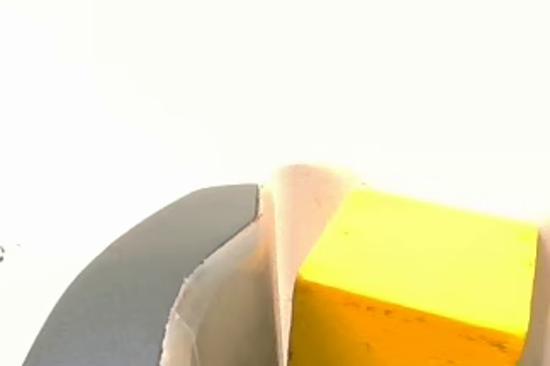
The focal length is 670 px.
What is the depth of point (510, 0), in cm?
11.9
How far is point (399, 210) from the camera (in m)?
0.139
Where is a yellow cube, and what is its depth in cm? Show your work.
Location: (413, 290)
Opposite edges: (294, 306), (519, 355)
Span in the image = sqrt((519 - 294)**2 + (355 - 306)**2) = 230 px
Physical span ~ 4.0 cm
Distance from the camera = focal length * physical span / span in the image = 670 * 4.0 / 230 = 11.7 cm
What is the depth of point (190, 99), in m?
0.155
